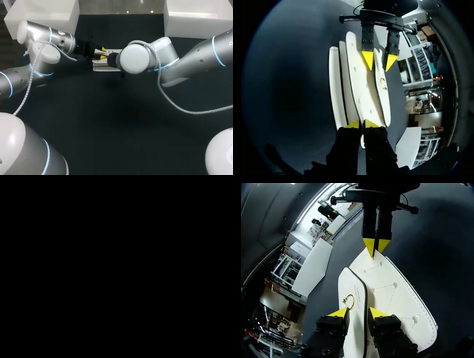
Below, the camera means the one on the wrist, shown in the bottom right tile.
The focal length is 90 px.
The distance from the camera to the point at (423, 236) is 16.3 cm.
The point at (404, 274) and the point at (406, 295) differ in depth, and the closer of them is the point at (406, 295).
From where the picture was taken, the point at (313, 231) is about 460.6 cm away.
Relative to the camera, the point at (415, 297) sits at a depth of 7.8 cm.
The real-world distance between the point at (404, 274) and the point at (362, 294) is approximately 9.2 cm.
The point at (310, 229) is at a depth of 449.3 cm.
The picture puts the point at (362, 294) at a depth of 13.5 cm.
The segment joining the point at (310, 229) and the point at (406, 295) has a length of 574.3 cm.
